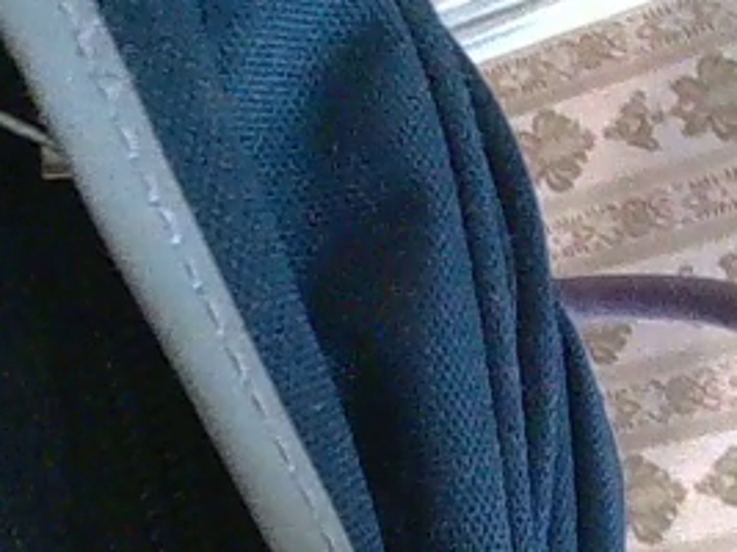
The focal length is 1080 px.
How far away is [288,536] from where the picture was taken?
8.0 centimetres

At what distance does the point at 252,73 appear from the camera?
0.350 feet

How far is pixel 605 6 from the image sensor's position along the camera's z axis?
0.850 meters

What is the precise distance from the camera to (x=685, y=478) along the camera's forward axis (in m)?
0.802

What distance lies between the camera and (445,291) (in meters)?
0.111

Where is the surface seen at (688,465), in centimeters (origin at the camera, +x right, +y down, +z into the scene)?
(24.2, 14.3, 80.2)

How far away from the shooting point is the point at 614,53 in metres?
0.848

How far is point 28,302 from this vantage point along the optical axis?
109 millimetres

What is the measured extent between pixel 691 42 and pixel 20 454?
79.5 centimetres

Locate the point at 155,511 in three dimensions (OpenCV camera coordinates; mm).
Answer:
(-21, 24, 108)

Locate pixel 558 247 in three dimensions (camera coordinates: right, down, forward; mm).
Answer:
(152, -23, 856)

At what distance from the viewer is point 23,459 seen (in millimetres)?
105

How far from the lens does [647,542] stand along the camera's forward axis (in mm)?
810
